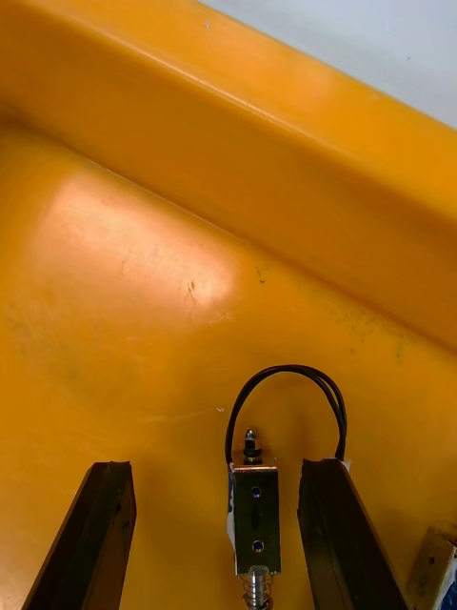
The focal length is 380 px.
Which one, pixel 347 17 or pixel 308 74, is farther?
pixel 347 17

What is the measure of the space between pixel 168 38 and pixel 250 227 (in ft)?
0.192

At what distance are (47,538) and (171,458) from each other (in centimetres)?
4.8

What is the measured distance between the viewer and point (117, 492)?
89mm

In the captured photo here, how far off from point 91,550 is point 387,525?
94mm

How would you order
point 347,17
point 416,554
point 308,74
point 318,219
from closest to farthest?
point 308,74, point 318,219, point 416,554, point 347,17

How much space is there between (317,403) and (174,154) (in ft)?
0.292

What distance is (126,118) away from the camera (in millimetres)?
92

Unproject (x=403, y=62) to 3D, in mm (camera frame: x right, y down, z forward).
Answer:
(70, -89, 141)

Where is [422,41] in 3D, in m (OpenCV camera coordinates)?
(0.078, -0.097, 0.142)

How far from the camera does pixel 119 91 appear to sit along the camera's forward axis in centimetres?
8.2

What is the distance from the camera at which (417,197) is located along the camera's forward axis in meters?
0.065

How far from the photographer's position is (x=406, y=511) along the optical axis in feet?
0.392

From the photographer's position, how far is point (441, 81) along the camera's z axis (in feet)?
0.458

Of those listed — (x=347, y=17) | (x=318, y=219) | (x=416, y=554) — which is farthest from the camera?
(x=347, y=17)

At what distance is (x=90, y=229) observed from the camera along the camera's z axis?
13.2 centimetres

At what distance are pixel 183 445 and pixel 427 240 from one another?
0.094 metres

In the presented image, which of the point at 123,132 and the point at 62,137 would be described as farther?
the point at 62,137

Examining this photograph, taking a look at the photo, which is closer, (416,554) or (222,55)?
(222,55)

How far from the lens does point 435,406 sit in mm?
123

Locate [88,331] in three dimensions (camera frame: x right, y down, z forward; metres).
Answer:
(-0.045, 0.012, 0.128)

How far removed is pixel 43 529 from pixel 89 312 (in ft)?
0.236

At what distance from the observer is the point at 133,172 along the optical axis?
0.124 m
